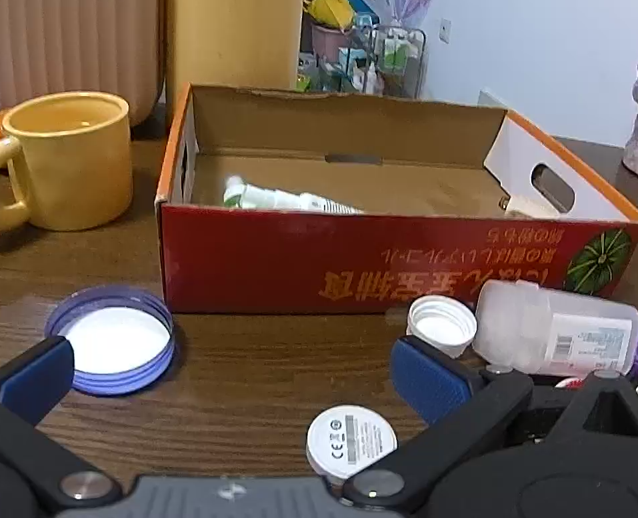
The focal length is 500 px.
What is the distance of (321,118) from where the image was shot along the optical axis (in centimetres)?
45.2

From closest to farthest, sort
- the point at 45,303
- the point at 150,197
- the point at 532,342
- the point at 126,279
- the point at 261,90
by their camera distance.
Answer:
the point at 532,342, the point at 45,303, the point at 126,279, the point at 150,197, the point at 261,90

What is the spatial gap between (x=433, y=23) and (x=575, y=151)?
4.821 ft

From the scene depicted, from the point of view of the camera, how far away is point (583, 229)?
28.8 centimetres

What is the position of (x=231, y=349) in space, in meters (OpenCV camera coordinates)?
(-0.045, 0.048, 0.259)

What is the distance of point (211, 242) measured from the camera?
24.7 centimetres

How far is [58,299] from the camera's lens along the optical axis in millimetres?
266

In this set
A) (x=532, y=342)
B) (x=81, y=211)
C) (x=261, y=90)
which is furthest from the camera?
(x=261, y=90)

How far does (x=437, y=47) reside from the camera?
6.039 feet

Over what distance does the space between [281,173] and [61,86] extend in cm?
23.0

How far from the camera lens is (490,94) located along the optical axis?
4.866ft

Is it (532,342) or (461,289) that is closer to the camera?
(532,342)

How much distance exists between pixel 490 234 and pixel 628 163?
0.513 metres

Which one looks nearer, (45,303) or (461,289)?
(45,303)

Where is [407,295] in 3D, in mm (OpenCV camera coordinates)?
(52, 22, 291)

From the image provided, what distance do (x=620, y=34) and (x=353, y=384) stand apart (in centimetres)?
106.6

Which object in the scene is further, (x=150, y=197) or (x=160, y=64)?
(x=160, y=64)

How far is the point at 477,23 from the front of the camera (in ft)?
5.000

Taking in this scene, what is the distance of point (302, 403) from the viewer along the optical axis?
0.237 meters

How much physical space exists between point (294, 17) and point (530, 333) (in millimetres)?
380

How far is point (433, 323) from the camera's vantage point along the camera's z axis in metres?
0.275

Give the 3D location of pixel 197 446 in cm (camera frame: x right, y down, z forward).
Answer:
(-5.1, 8.4, 20.7)

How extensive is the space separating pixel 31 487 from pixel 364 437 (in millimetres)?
174
